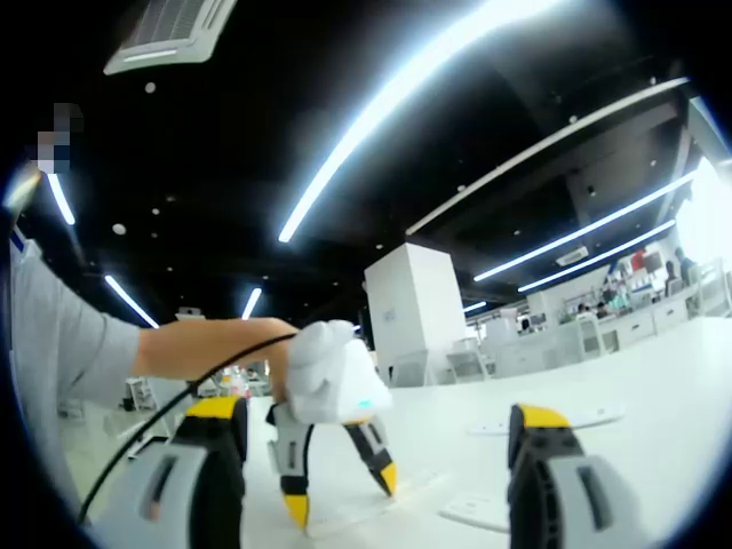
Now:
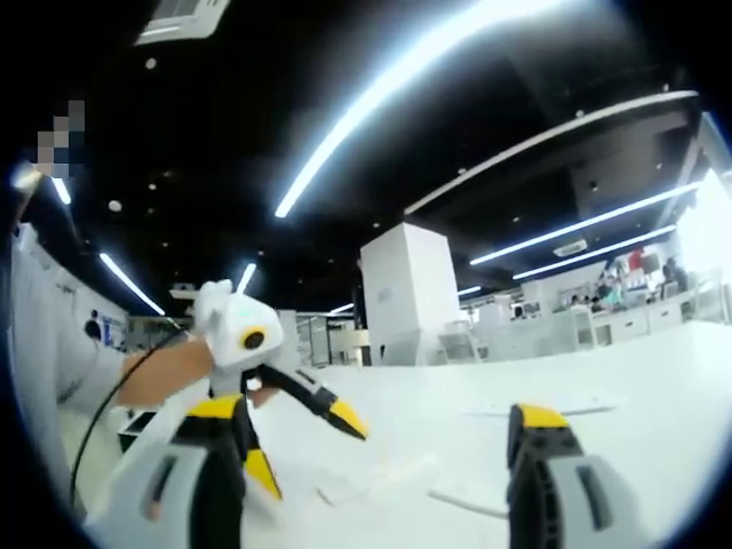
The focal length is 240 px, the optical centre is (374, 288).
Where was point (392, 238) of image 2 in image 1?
[396, 259]
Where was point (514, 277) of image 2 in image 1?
[519, 290]
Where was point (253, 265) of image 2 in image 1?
[258, 290]
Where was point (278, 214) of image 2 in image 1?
[281, 239]
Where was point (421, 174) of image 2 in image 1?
[421, 193]
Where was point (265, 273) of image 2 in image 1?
[271, 298]
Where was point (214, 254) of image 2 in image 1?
[219, 279]
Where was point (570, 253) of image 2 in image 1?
[572, 261]
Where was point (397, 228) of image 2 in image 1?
[400, 248]
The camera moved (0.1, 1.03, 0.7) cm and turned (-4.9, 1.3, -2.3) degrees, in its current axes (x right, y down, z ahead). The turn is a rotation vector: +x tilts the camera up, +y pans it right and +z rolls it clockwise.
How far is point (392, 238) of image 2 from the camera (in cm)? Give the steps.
Match in image 1: (396, 259)
Lens distortion: small
Without the rotation = (396, 259) rotated by (4.9, -1.3, 2.3) degrees = (392, 239)
Shift in y = 239 - 238 = 1 px, too small to triangulate
Depth: about 333.0 cm
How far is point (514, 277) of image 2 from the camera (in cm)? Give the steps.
Match in image 1: (519, 290)
Lens distortion: too large to triangulate
Depth: about 497.2 cm
